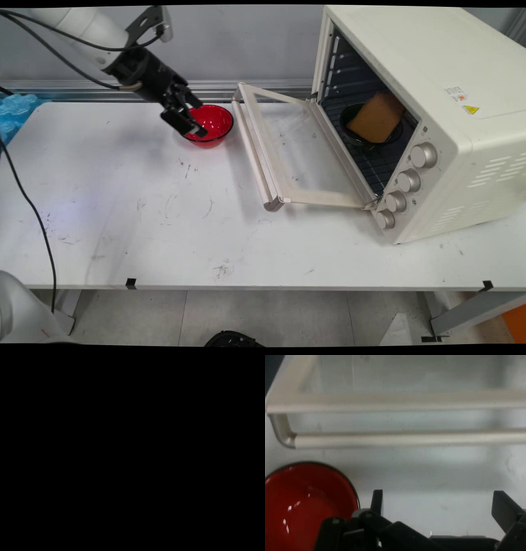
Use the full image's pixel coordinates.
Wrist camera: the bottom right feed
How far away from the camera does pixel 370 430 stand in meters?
0.426

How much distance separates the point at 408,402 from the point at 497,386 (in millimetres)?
272

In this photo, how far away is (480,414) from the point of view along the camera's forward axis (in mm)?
433

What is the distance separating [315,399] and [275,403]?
43 mm

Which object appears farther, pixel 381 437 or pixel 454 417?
pixel 454 417

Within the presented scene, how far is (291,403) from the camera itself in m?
0.271

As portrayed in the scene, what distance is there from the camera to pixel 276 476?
0.341 metres

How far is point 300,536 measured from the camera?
0.361 m

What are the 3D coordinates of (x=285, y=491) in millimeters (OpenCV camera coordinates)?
(-158, 56, 356)

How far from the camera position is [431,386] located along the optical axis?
0.452m

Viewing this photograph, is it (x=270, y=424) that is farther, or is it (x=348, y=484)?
(x=270, y=424)

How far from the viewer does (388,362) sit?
46.5 centimetres

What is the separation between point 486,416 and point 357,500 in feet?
0.871

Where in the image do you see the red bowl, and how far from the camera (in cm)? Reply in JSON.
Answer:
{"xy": [302, 508], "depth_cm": 37.1}

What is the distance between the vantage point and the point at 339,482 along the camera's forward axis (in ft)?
1.153

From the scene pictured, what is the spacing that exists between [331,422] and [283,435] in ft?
0.483

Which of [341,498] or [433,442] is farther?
[341,498]

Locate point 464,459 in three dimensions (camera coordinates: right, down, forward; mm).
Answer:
(113, 11, 408)
